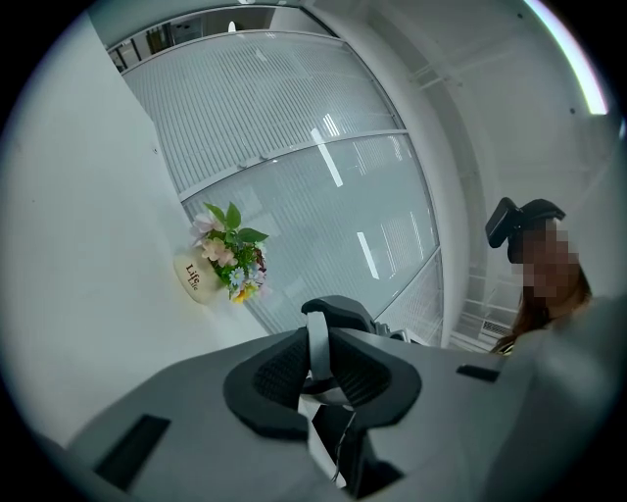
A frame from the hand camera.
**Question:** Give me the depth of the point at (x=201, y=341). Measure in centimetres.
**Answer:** Somewhere near 19.9 centimetres.

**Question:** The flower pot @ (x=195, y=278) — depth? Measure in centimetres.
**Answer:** I'd say 25.0 centimetres.

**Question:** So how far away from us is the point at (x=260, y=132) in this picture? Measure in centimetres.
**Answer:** About 51.7 centimetres.

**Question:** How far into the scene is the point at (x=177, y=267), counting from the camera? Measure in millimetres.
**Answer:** I'd say 239 millimetres.

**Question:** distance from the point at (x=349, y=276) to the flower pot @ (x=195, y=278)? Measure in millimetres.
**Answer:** Just about 678 millimetres.

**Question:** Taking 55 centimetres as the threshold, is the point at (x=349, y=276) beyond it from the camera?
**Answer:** yes

